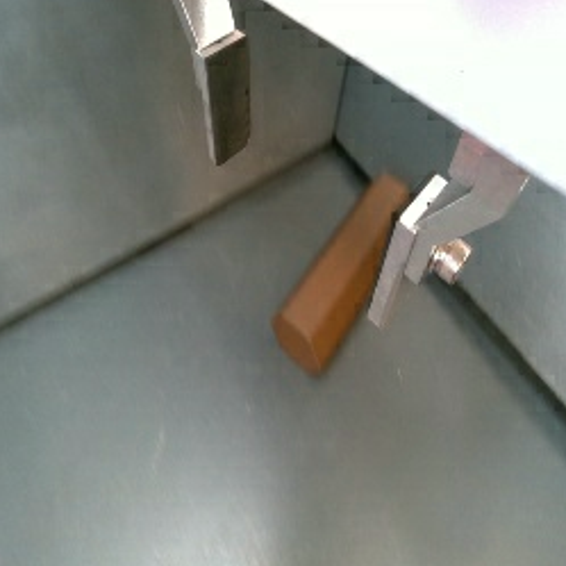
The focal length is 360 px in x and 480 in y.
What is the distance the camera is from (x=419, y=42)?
0.071 m

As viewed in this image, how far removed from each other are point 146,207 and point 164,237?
20 mm

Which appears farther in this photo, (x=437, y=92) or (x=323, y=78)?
(x=323, y=78)

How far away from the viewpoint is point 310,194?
251 millimetres

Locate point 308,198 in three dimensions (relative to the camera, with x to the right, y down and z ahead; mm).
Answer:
(17, -44, 249)

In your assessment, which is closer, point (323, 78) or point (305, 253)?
point (305, 253)

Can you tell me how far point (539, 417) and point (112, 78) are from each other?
0.269 metres

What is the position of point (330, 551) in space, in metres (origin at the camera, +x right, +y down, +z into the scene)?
(0.021, 0.088, 0.154)

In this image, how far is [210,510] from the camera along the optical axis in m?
0.160

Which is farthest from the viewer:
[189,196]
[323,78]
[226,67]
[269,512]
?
[323,78]

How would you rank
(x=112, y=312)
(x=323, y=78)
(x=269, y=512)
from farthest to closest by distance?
(x=323, y=78) → (x=112, y=312) → (x=269, y=512)

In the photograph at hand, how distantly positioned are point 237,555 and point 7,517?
105mm

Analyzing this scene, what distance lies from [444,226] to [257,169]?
0.530 ft

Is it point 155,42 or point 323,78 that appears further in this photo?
point 323,78

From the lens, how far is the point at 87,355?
0.193 metres

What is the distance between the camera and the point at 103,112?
20.0cm

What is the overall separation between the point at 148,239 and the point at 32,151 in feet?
0.228

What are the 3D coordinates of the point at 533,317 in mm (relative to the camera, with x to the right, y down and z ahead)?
(129, 13, 185)

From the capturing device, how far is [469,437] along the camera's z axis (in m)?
0.178

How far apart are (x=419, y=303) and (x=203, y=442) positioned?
0.136 metres

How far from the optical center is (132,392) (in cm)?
18.4

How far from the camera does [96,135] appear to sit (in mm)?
200

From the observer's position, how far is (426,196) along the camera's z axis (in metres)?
0.109
